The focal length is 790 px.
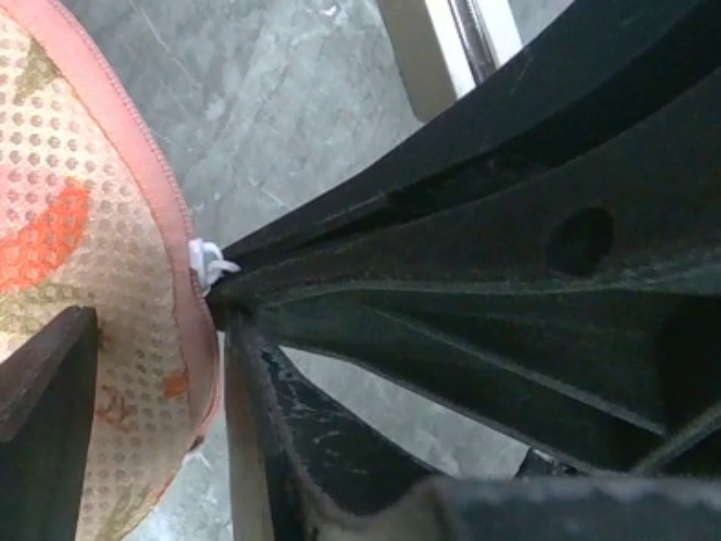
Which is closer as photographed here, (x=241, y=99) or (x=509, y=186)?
(x=509, y=186)

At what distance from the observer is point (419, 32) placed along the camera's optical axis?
1.000 feet

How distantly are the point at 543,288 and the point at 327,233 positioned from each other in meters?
0.041

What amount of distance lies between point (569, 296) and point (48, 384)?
76 mm

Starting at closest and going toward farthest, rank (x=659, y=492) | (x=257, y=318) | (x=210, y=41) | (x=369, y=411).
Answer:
(x=659, y=492) < (x=257, y=318) < (x=210, y=41) < (x=369, y=411)

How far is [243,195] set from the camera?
0.288m

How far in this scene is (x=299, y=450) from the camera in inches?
3.26

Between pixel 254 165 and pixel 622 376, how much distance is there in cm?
18.6

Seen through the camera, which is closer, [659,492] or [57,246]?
[659,492]

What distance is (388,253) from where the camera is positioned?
12.1cm

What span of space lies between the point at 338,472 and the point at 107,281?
0.077 m

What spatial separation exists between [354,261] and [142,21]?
183 millimetres

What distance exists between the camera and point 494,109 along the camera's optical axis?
11.7 centimetres

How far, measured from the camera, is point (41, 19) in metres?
0.136

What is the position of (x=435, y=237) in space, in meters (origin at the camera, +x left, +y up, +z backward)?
(-0.010, 0.005, -0.116)

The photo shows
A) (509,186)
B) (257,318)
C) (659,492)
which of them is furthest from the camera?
(257,318)

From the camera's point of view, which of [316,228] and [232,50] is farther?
[232,50]

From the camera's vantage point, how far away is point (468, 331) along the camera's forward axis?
132mm

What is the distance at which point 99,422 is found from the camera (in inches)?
5.72

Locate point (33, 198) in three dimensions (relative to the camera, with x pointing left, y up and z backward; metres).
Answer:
(0.059, 0.013, -0.135)

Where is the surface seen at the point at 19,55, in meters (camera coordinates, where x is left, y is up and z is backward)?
(0.061, 0.039, -0.133)

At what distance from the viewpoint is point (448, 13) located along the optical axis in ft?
0.985

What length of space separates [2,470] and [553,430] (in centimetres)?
9.9
